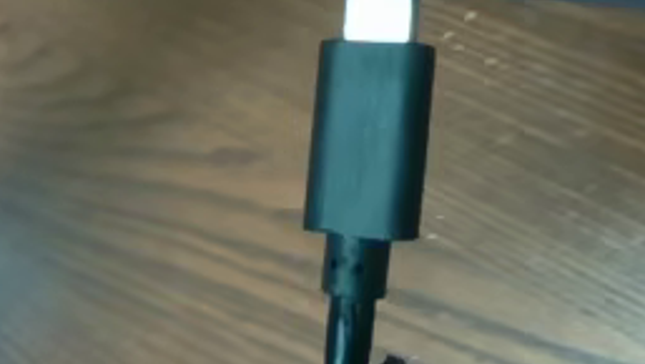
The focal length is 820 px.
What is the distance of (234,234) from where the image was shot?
0.324m

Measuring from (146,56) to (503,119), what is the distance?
0.171m

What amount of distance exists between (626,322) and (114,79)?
24.5 cm

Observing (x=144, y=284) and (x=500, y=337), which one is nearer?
(x=500, y=337)

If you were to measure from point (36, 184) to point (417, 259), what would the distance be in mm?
198

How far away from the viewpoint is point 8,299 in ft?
1.254

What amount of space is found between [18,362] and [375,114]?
329 millimetres

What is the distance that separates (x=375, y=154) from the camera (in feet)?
0.282

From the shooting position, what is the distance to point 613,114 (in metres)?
0.258

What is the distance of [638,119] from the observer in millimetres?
254

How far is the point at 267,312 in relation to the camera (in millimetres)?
310

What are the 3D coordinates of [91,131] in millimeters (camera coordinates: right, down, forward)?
(-105, -23, 375)

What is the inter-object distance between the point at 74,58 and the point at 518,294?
0.791 ft

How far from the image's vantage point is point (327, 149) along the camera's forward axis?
0.088 metres

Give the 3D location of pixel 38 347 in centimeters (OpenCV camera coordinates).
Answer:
(-12.4, 7.2, 36.7)

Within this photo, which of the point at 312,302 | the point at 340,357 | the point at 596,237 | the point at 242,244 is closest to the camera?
the point at 340,357

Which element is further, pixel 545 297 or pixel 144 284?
pixel 144 284

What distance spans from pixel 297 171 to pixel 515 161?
0.086 metres

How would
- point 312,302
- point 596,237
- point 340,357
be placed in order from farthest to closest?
point 312,302 → point 596,237 → point 340,357

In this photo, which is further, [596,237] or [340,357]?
[596,237]

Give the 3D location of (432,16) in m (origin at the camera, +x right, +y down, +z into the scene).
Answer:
(0.041, -0.061, 0.297)

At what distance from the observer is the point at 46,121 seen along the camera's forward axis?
0.393 metres

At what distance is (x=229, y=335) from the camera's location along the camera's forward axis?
0.317 meters
